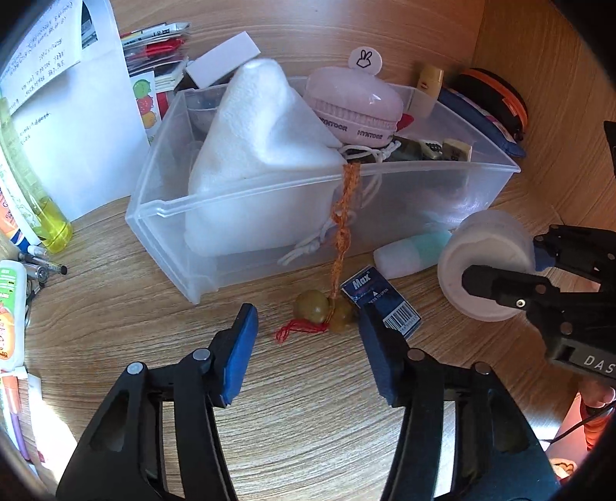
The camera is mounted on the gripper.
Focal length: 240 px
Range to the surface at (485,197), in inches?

6.0 in

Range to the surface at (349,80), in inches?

4.0 in

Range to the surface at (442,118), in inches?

7.5 in

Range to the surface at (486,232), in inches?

3.8 in

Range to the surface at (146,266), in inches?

5.5 in

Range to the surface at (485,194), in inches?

5.8 in

